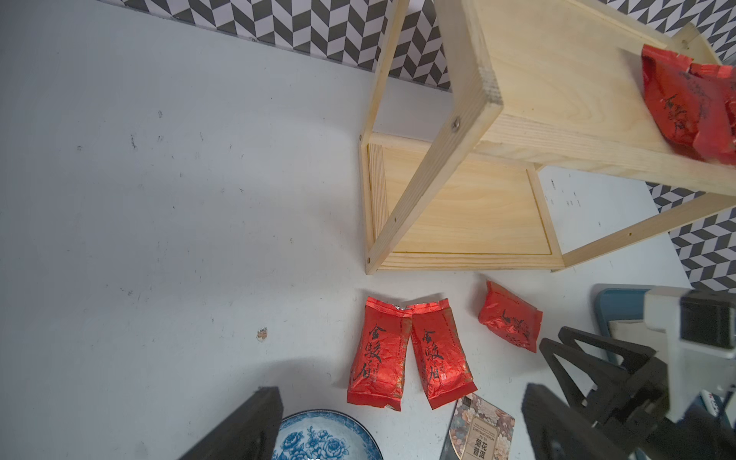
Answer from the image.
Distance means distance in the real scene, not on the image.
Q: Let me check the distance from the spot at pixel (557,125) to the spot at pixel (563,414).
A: 5.8 inches
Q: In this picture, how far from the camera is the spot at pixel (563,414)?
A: 3.0 inches
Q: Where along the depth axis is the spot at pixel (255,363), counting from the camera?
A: 9.7 inches
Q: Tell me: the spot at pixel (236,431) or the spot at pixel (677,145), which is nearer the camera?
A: the spot at pixel (236,431)
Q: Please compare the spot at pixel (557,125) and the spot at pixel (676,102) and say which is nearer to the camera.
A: the spot at pixel (557,125)
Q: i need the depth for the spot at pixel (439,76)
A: 18.2 inches
